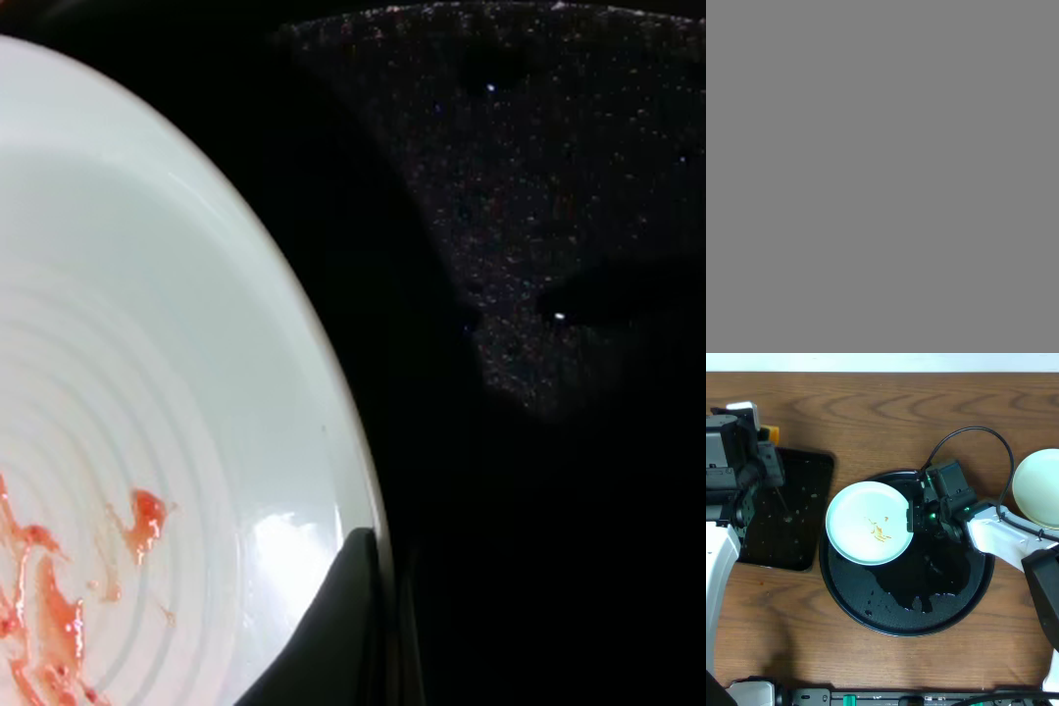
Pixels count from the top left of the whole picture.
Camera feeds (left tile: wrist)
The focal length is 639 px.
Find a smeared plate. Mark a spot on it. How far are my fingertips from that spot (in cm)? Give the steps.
Where the fingertips would meet: pixel (381, 584), depth ≈ 9.5 cm
Smeared plate: pixel (38, 432), depth ≈ 11.6 cm
Ahead = object depth - fingertip depth = 11.6 - 9.5 = 2.1 cm
Right of the fingertips ≈ -6.3 cm
Down from the fingertips ≈ -2.0 cm
Straight-line distance = sqrt(ahead^2 + right^2 + down^2) = sqrt(2.1^2 + (-6.3)^2 + (-2.0)^2) = 6.9 cm
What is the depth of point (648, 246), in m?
0.09
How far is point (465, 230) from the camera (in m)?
0.10
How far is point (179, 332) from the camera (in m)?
0.10
